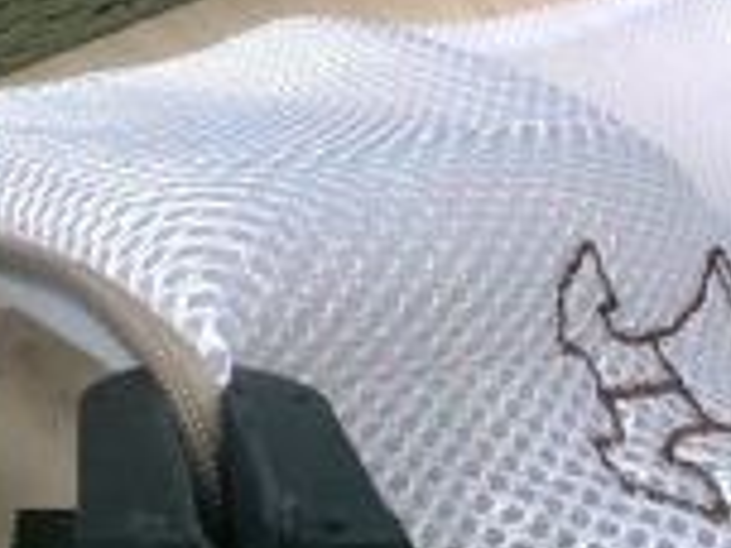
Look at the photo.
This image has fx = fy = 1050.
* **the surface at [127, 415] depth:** 0.097 m.
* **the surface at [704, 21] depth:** 0.419 m.
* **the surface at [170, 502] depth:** 0.080 m.
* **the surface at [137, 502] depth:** 0.079 m.
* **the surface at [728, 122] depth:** 0.390 m.
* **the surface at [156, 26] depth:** 0.370 m.
